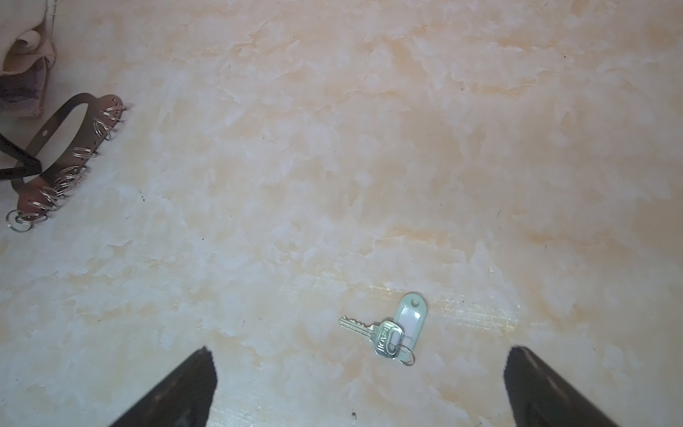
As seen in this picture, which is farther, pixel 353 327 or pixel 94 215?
pixel 94 215

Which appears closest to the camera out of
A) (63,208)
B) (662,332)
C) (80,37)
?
(662,332)

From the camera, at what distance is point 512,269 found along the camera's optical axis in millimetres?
243

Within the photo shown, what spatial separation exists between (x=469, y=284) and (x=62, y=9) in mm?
572

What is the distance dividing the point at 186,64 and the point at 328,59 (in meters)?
0.165

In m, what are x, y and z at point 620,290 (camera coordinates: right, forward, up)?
(0.215, 0.227, -0.055)

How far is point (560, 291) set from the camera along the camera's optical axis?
0.234m

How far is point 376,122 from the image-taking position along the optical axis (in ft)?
0.950

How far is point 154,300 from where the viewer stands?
29.3 cm

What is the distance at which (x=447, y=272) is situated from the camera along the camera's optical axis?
0.826 feet

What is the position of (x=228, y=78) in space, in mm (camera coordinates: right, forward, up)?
(-122, 331, 137)

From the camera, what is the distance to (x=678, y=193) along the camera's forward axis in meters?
0.232

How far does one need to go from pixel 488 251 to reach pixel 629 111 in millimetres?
174

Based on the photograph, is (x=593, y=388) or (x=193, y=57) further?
(x=193, y=57)

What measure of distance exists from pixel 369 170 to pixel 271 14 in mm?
212

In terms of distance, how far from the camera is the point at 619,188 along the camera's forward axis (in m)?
0.240

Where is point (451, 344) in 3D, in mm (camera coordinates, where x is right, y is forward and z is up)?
(87, 241, -95)

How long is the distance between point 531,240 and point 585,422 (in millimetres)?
206

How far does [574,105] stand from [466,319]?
20.3 centimetres

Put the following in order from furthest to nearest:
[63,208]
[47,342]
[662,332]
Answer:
[63,208] → [47,342] → [662,332]

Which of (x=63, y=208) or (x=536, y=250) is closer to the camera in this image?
(x=536, y=250)

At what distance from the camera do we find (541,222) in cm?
24.6

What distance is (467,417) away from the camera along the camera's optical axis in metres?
0.230
